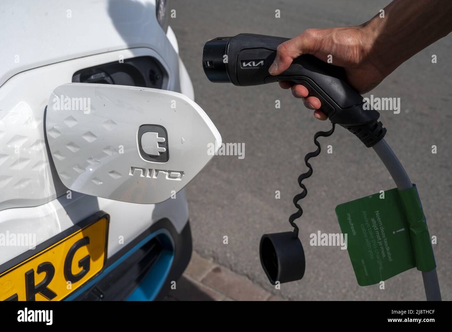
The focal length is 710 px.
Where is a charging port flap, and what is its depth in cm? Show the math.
Pixel: (127, 140)
Edge pixels: (45, 131), (215, 151)
Apparent size = √((215 − 45)² + (151 − 131)²) = 171 px
Actual size ≈ 20.8 cm
Distance = focal length × actual size ÷ apparent size = 710 × 20.8 ÷ 171 = 86.4 cm
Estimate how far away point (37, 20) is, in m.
0.95
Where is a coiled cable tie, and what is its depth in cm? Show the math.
Pixel: (306, 176)
Edge pixels: (293, 237), (333, 123)
Apparent size = √((333 − 293)² + (237 − 123)²) = 121 px
Actual size ≈ 15.9 cm
Distance = focal length × actual size ÷ apparent size = 710 × 15.9 ÷ 121 = 93.3 cm
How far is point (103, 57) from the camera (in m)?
1.01
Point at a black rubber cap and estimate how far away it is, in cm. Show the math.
Pixel: (282, 257)
Edge pixels: (272, 233), (292, 281)
Apparent size = √((292 − 272)² + (281 − 233)²) = 52 px
Actual size ≈ 6.6 cm
Distance = focal length × actual size ÷ apparent size = 710 × 6.6 ÷ 52 = 90.1 cm
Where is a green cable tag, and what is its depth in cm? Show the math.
Pixel: (386, 235)
Edge pixels: (358, 199), (420, 270)
Apparent size = √((420 − 358)² + (270 − 199)²) = 94 px
Actual size ≈ 11.8 cm
Distance = focal length × actual size ÷ apparent size = 710 × 11.8 ÷ 94 = 89.1 cm
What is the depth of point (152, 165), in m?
0.86
